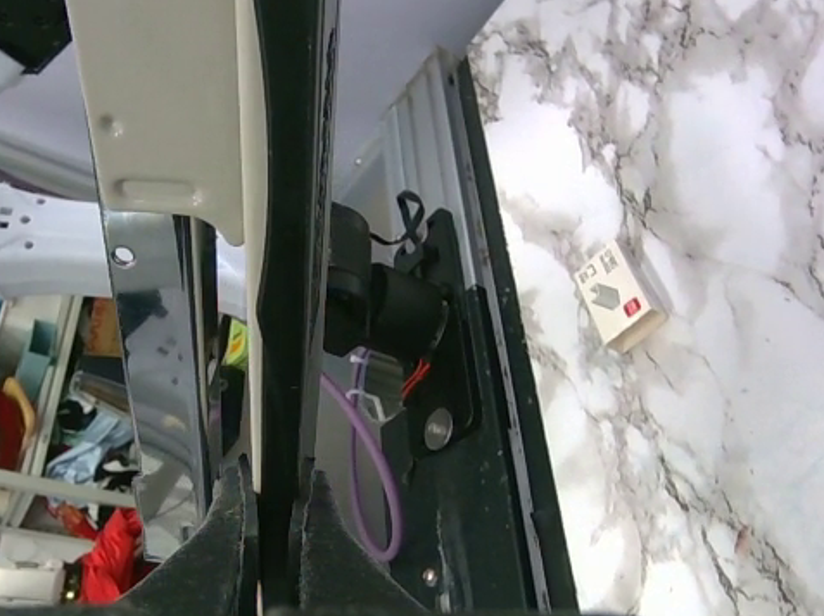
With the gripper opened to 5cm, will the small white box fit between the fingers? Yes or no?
yes
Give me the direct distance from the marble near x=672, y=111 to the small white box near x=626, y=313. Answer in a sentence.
They're about 12.2cm apart.
